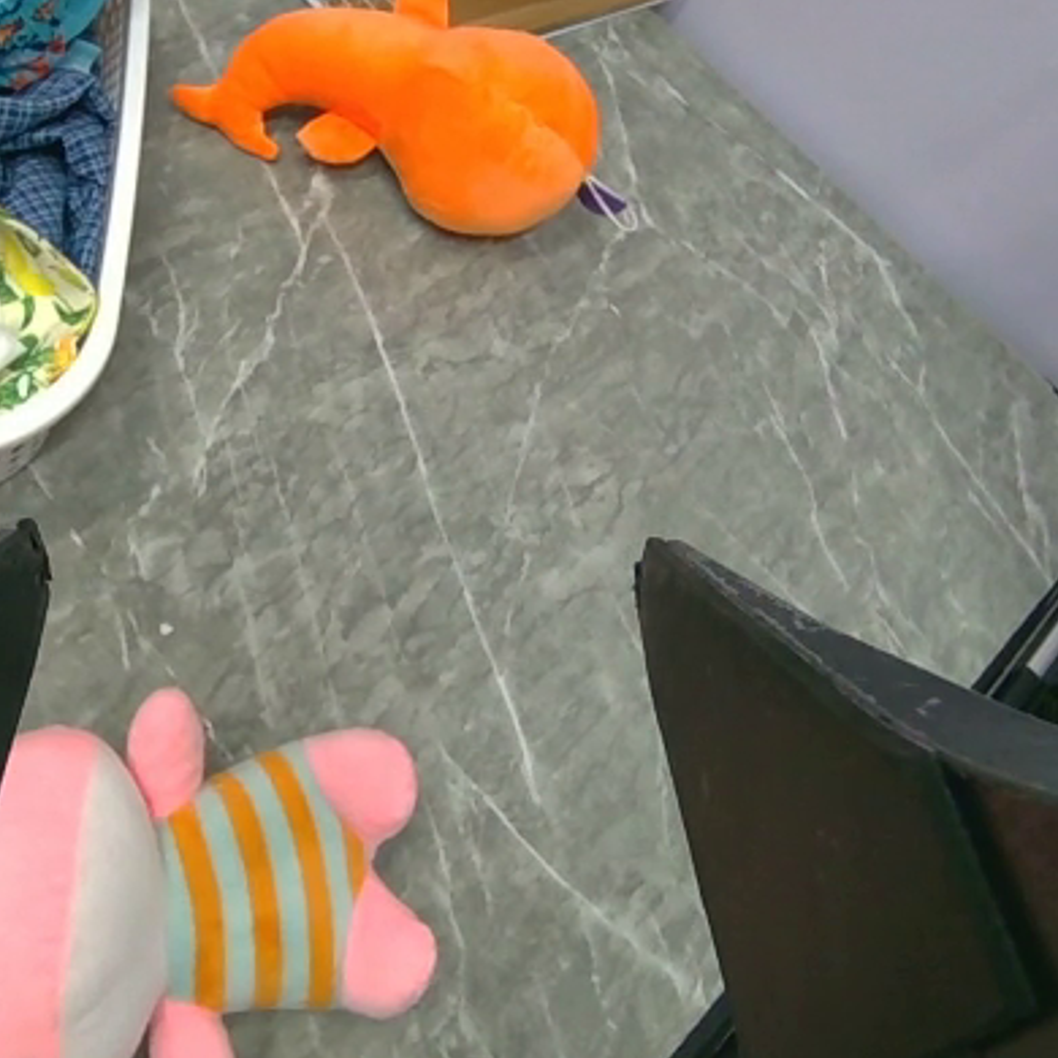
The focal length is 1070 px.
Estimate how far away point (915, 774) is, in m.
0.072
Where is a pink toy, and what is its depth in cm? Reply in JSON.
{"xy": [153, 899], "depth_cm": 32.6}
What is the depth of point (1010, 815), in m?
0.061
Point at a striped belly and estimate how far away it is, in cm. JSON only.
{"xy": [261, 861], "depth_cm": 34.4}
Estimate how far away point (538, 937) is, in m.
0.423
